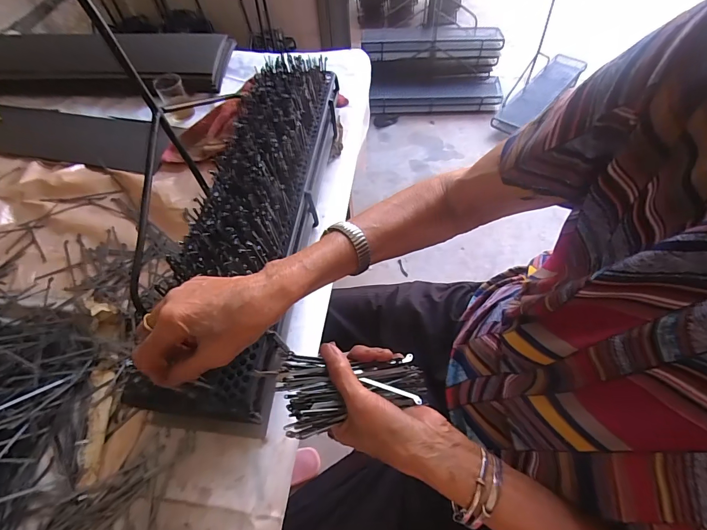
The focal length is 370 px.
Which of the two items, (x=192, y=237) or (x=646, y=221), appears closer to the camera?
(x=646, y=221)

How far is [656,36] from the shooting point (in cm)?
21.5

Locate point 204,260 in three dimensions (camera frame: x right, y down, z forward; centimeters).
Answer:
(-17.2, -0.6, 42.4)

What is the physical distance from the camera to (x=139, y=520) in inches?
15.43

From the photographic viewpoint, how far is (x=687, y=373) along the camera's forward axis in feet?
0.643

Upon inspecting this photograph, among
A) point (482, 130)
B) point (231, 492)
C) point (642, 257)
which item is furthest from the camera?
point (482, 130)

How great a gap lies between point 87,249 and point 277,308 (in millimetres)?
481

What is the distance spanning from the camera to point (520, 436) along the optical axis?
1.109ft

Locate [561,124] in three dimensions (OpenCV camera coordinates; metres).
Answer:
(0.154, -0.104, 0.271)

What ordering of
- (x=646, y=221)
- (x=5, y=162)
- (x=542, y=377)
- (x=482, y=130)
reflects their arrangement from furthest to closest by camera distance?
(x=482, y=130), (x=5, y=162), (x=542, y=377), (x=646, y=221)

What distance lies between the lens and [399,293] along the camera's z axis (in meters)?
0.607

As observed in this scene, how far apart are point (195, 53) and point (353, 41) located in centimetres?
154.9

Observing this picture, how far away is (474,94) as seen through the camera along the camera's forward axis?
1.723m

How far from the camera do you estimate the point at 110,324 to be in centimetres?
49.8

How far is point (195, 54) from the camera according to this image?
3.171 feet

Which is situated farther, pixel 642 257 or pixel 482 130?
pixel 482 130

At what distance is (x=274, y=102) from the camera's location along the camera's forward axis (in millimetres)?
580

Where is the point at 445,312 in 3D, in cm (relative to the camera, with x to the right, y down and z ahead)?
(13.5, 7.0, 53.6)

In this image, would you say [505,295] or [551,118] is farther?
[505,295]

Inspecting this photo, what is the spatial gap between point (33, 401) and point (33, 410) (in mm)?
10

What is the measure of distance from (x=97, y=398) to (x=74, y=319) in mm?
118

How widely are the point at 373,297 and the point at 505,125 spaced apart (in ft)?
4.386

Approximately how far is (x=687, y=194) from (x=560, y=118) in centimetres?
10.2
